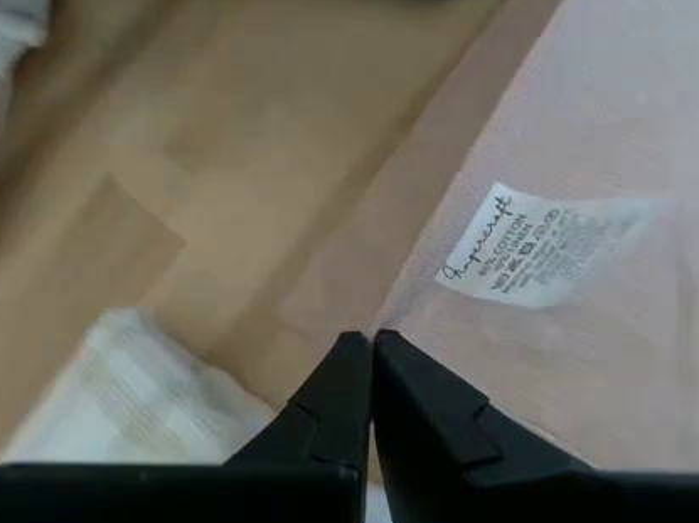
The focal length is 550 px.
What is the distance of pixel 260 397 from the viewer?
0.16 m

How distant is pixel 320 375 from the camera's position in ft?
0.27

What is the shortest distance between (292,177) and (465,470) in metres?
0.13

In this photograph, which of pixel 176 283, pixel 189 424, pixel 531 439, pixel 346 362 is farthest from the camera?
pixel 176 283

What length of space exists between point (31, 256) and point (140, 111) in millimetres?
65

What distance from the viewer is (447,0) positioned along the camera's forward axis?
181 mm

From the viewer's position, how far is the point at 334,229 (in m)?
0.17

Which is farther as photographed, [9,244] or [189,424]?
[9,244]

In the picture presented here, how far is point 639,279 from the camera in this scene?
0.15 meters

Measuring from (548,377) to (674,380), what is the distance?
3.0 cm

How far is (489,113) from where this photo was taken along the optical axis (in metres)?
0.17

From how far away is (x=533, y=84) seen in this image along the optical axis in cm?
17.0

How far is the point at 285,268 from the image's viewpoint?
0.17 m

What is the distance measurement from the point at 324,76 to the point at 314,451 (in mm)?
147

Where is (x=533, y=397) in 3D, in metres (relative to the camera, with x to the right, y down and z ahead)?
(0.048, 0.036, 0.148)

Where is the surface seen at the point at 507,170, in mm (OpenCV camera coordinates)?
(46, -27, 165)

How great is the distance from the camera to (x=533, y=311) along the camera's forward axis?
0.505 feet

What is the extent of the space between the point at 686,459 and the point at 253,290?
0.12 metres

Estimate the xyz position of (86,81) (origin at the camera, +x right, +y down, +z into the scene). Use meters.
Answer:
(-0.099, -0.068, 0.197)

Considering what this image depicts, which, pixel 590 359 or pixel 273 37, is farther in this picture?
pixel 273 37

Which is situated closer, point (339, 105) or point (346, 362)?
point (346, 362)

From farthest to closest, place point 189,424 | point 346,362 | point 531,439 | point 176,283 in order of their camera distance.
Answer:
point 176,283, point 189,424, point 346,362, point 531,439
